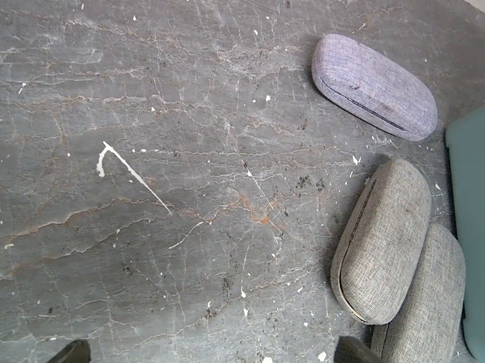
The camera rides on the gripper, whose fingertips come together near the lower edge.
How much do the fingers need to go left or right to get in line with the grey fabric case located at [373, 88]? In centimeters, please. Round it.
right by 16cm
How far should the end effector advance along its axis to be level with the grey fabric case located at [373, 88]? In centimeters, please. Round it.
21cm
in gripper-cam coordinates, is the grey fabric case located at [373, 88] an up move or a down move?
up
